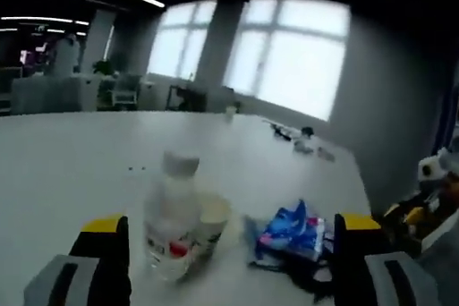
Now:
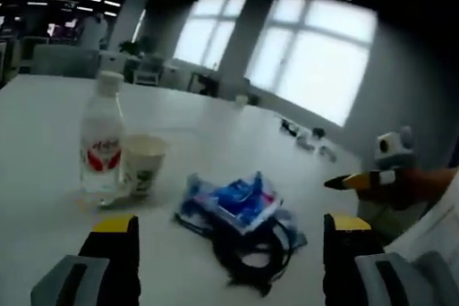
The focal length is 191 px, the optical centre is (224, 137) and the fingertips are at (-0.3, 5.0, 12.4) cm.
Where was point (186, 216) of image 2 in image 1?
[260, 259]
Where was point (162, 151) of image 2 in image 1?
[229, 213]
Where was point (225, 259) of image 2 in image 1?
[305, 285]
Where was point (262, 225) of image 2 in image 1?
[322, 247]
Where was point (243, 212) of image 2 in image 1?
[303, 240]
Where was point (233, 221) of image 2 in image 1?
[304, 253]
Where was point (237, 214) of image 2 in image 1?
[303, 246]
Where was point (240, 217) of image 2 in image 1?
[303, 246]
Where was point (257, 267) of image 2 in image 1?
[329, 281]
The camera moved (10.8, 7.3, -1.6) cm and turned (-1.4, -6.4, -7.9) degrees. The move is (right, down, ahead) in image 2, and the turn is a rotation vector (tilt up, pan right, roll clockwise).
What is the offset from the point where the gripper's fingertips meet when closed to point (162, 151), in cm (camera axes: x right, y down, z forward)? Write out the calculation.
Match in image 1: (229, 213)
Lens distortion: small
With the camera's turn undone = (229, 213) rotated by (1.4, 6.4, 7.9) degrees = (240, 210)
Parallax in x = 240 - 162 = 78 px
Pixels from centre = 240 - 224 = 16 px
Depth = (focal length · move right - pixels from centre · move ahead) / parallax = (191 · 10.8 - 16 · (-1.6)) / 78 = (2062.8 - (-25.6)) / 78 = 2088.4 / 78 = 26.8 cm
Right of the camera ≈ -9.2 cm
Down from the camera ≈ 2.1 cm
From the fingertips = (right, down, depth) - fingertips = (-9.2, 2.1, 26.8) - (-0.3, 5.0, 12.4) = (-8.9, -2.9, 14.4) cm
Is that point where the fingertips would close? no
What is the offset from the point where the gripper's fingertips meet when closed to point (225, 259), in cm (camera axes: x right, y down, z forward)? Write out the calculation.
Match in image 1: (305, 285)
Lens distortion: too large to triangulate
Depth by eye ≈ 21.1 cm
Right of the camera ≈ 0.1 cm
Down from the camera ≈ 15.8 cm
From the fingertips = (right, down, depth) - fingertips = (0.1, 15.8, 21.1) - (-0.3, 5.0, 12.4) = (0.4, 10.8, 8.7) cm
Is that point where the fingertips would close? no
